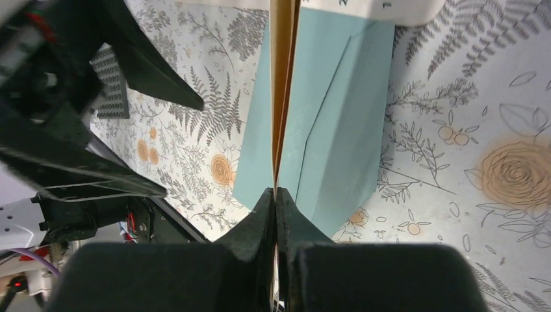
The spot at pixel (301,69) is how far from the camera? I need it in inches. Estimated at 10.2 inches.
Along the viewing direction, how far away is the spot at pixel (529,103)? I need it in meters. About 0.163 meters from the camera.
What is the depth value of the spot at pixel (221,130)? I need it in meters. That's 0.346 meters.
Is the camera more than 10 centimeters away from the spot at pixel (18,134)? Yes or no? yes
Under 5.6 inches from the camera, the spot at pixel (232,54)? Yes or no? no
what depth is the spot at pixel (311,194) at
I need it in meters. Its depth is about 0.274 meters.
